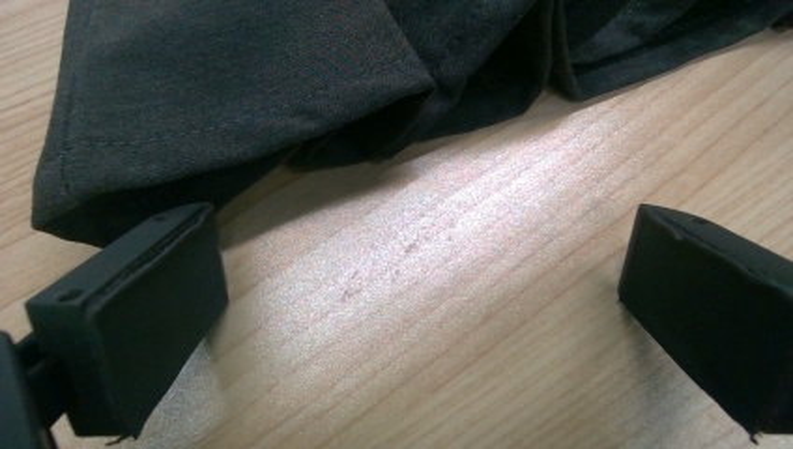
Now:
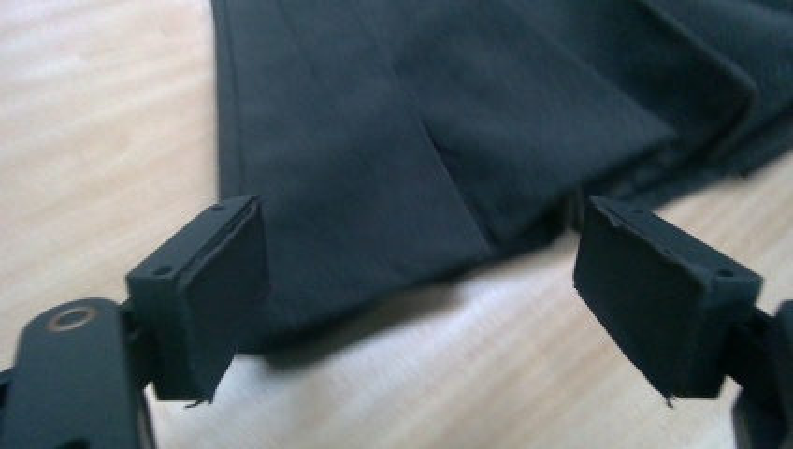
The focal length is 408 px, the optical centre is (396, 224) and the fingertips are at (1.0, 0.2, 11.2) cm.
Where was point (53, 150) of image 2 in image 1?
out of view
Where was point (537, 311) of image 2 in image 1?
[507, 188]
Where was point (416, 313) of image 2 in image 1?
[338, 195]
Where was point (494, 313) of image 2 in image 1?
[447, 190]
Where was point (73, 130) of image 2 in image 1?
out of view
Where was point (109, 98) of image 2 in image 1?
out of view
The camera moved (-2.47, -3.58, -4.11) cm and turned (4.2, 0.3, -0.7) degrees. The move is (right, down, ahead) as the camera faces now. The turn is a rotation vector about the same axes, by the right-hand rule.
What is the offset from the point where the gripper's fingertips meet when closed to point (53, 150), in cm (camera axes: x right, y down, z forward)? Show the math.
Same point in image 1: out of view, so can't triangulate
Estimated depth ≈ 18.1 cm
Right of the camera ≈ -15.4 cm
Down from the camera ≈ -3.3 cm
Offset = (right, down, depth) - fingertips = (-15.4, -3.3, 18.1) - (1.0, 0.2, 11.2) = (-16.4, -3.5, 6.9) cm
If I closed now, would that point be between the fingertips? no
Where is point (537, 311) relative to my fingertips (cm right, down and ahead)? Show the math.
Same point in image 1: (507, 188)
Lens distortion: small
With the camera's turn undone = (507, 188) rotated by (-4.2, -0.3, 0.7) degrees = (505, 219)
Disparity in y = 219 - 311 = -92 px
Pixels from centre = 219 - 224 = -5 px
Depth = (focal length · move down - pixels from centre · move ahead) / disparity = (408 · (-3.58) - (-5) · (-4.11)) / (-92) = (-1460.64 - 20.55) / (-92) = -1481.19 / (-92) = 16.1 cm
Right of the camera = (x - centre x) · depth / focal length = (537 - 396) · 16.1 / 408 = 5.6 cm
Down from the camera = (y - centre y) · depth / focal length = (311 - 224) · 16.1 / 408 = 3.4 cm
Offset = (right, down, depth) - fingertips = (5.6, 3.4, 16.1) - (1.0, 0.2, 11.2) = (4.6, 3.2, 4.9) cm
If I closed now, would that point be between the fingertips? no
